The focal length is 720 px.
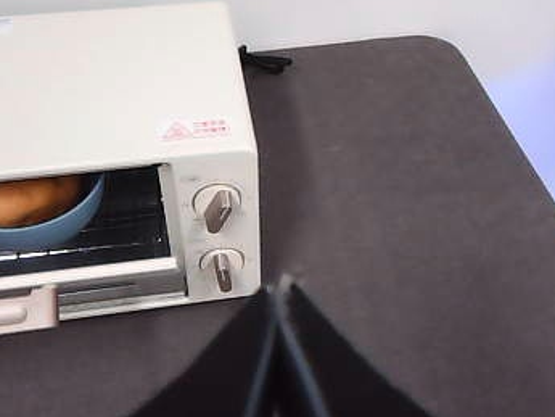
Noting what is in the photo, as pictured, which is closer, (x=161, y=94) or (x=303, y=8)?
(x=161, y=94)

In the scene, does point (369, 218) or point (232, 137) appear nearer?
point (232, 137)

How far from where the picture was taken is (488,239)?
73.1 centimetres

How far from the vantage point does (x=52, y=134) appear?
0.523 meters

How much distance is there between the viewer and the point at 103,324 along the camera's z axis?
65.4cm

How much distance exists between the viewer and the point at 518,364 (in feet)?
2.087

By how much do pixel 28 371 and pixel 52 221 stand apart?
0.498ft

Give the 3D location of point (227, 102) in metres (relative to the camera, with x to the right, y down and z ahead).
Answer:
(-0.038, -0.081, 0.551)

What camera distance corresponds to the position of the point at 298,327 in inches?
4.44

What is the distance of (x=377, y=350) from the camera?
0.642m

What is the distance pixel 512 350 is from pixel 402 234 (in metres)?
0.154

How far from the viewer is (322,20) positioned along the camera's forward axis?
0.928 metres

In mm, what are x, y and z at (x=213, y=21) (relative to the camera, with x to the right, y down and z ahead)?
(-57, -164, 629)

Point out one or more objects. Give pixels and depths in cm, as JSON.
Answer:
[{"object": "blue bowl", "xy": [32, 237], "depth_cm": 55.6}]

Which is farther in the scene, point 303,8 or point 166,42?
point 303,8

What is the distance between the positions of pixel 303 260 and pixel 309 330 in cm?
59.8

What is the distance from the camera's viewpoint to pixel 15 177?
1.633 feet

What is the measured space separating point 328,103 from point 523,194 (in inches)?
9.83
